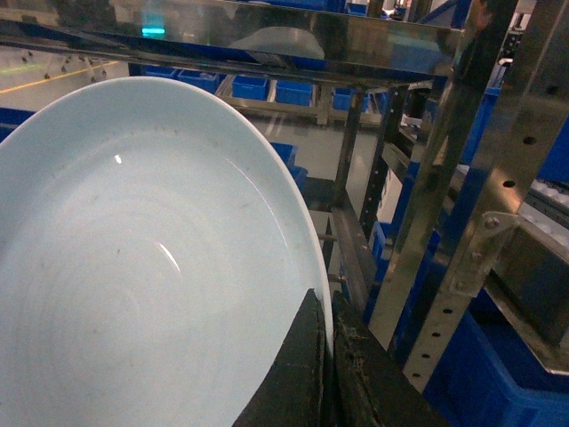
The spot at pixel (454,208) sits 42.3 centimetres from the camera.
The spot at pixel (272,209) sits 11.1 centimetres from the camera.
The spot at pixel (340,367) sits 7.8 centimetres from the camera.
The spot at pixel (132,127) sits 13.7 centimetres from the camera.
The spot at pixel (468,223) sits 42.4 centimetres from the camera.
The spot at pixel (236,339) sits 11.2 centimetres from the camera.
